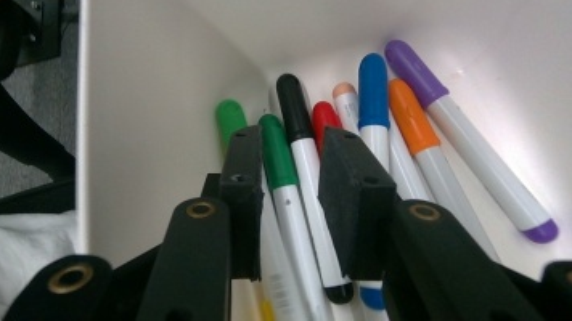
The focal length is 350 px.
### If the robot picked up the purple-capped marker @ <527, 214>, which horizontal direction would it need to carry it to reach the green cap @ <278, 164>?
left

### Keeping the magenta-capped marker @ <405, 61> where it is, which way must the purple-capped marker @ <527, 214> be moved to reach it, right or left?
left

### On the screen, to get to the purple-capped marker @ <527, 214>, which vertical direction does the green cap @ <278, 164> need to take?
down

### Is the width of the purple-capped marker @ <527, 214> greater than 3.2 cm?
No.

### Vertical direction only, in the image: which way is the green cap @ <278, 164> from the magenta-capped marker @ <405, 61>, up or down?
down

